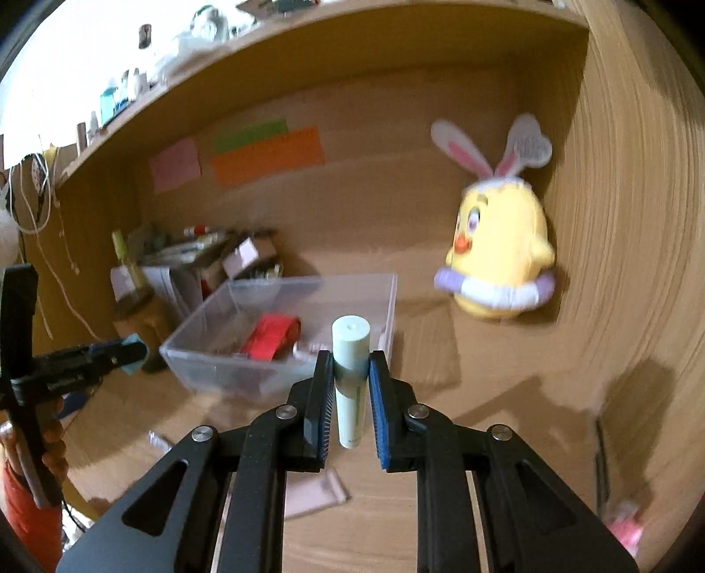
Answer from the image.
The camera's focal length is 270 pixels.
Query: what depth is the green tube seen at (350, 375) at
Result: approximately 0.116 m
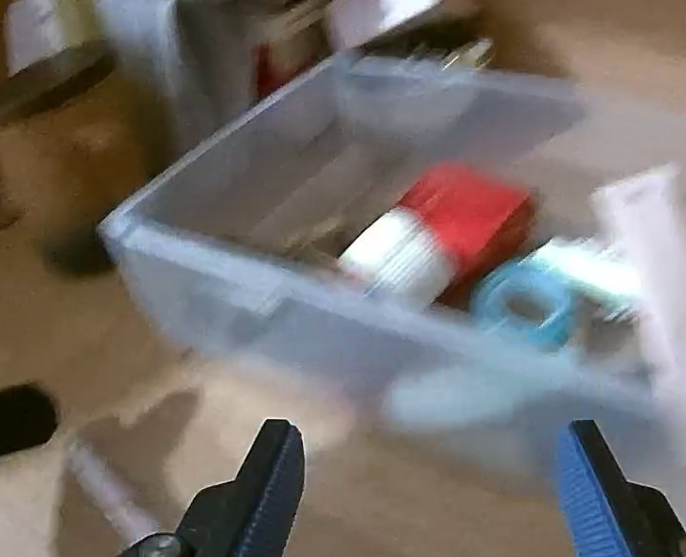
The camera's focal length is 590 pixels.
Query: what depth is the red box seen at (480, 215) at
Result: approximately 0.260 m
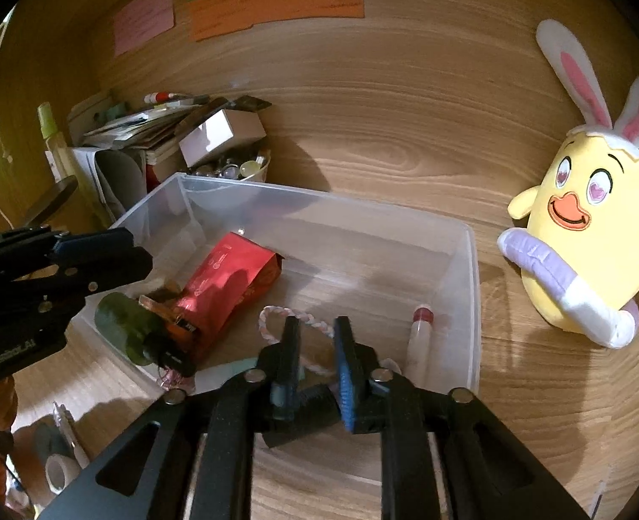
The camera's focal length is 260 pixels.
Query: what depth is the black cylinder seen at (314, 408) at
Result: approximately 0.122 m
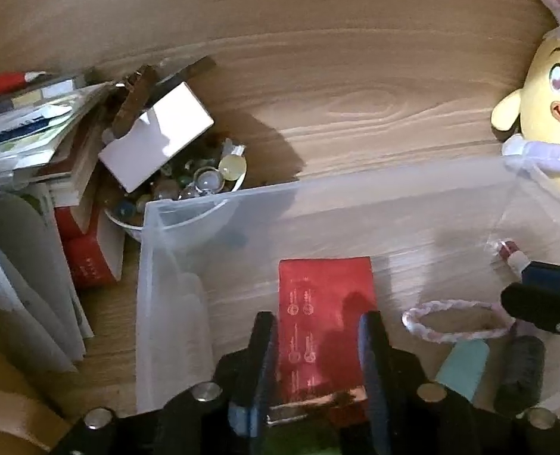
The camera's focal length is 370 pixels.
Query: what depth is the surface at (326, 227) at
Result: approximately 0.226 m
